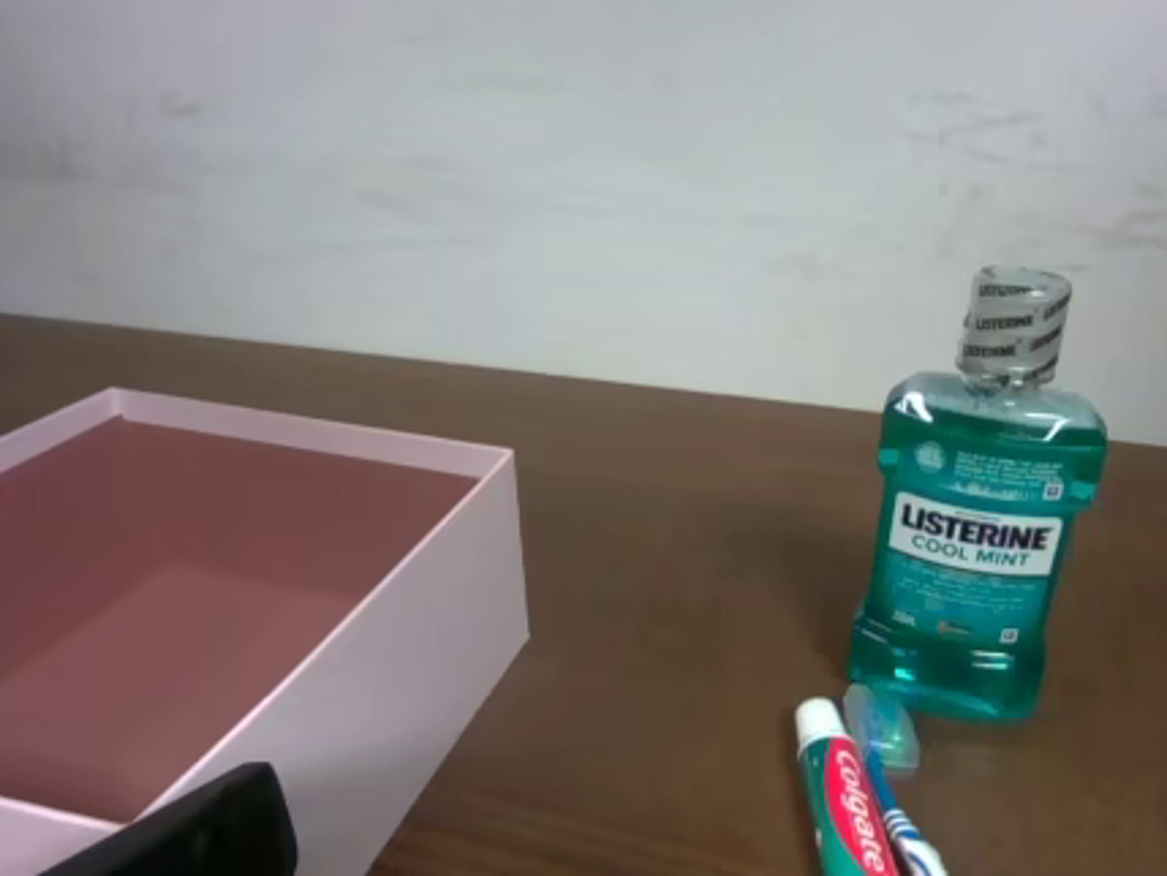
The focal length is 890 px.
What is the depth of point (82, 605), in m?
0.382
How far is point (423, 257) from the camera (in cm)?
64.3
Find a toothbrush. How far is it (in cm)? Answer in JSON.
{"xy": [918, 852], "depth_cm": 28.0}
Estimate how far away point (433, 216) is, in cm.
62.6
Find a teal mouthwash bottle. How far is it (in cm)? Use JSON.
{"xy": [996, 439], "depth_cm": 29.7}
